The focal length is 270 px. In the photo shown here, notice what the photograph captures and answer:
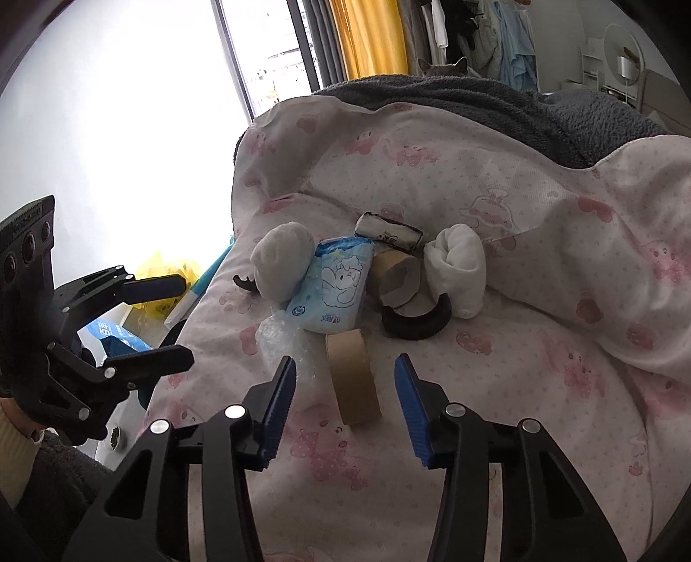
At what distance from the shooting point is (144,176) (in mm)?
934

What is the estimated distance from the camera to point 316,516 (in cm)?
10.5

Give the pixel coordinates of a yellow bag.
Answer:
[164,269]

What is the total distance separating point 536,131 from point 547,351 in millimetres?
249

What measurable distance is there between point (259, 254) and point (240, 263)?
122 millimetres

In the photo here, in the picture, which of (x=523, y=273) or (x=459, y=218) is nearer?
(x=523, y=273)

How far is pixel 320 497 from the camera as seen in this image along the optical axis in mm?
111

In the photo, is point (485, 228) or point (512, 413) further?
point (485, 228)

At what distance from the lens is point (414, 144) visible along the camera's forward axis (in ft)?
0.85

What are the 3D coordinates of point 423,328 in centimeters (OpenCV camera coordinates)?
(5.7, 2.6, 18.5)

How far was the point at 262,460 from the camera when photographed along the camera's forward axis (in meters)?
0.06

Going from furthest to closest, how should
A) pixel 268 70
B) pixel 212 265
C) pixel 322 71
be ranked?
pixel 268 70 > pixel 322 71 > pixel 212 265

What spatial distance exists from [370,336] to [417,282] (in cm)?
6.2

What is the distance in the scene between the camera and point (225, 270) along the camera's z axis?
30.9 cm

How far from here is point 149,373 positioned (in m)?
0.10

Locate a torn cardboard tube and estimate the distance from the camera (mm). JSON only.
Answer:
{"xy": [394, 277], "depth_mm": 200}

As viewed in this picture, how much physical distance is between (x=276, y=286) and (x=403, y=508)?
0.580 ft

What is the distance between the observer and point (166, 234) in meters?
1.13

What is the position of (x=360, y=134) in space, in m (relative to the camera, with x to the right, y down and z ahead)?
(0.022, -0.215, 0.318)

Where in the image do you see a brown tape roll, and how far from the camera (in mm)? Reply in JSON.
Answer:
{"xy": [351, 381], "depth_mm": 132}

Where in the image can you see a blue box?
[116,337]
